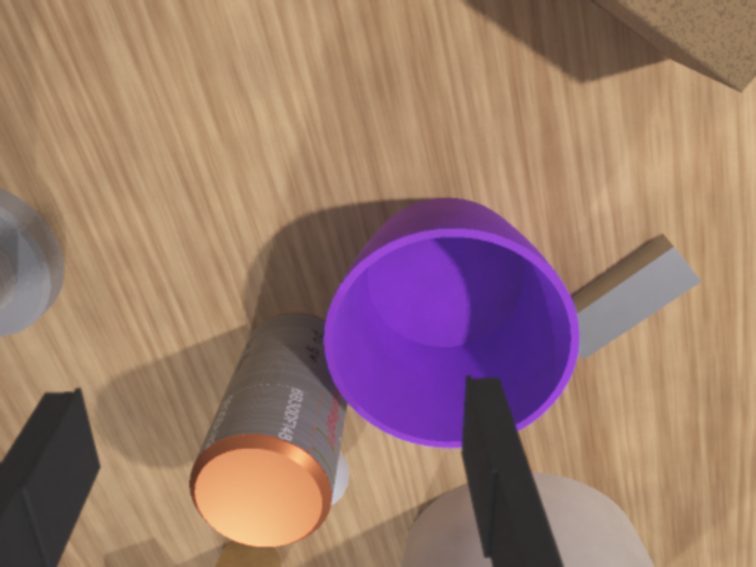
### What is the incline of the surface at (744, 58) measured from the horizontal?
Roughly 0 degrees.

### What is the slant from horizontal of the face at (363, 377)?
Roughly 82 degrees.

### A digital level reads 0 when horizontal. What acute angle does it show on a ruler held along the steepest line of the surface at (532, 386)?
Roughly 83 degrees.

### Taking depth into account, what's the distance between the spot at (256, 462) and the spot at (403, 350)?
Roughly 12 centimeters.

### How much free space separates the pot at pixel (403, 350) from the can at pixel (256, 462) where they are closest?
Roughly 1 centimeter.

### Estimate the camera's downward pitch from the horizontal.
Roughly 64 degrees.

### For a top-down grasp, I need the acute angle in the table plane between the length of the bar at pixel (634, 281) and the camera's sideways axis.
Roughly 42 degrees.

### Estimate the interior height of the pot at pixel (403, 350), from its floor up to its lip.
Roughly 7 centimeters.

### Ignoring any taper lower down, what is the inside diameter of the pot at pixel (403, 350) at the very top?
Roughly 11 centimeters.

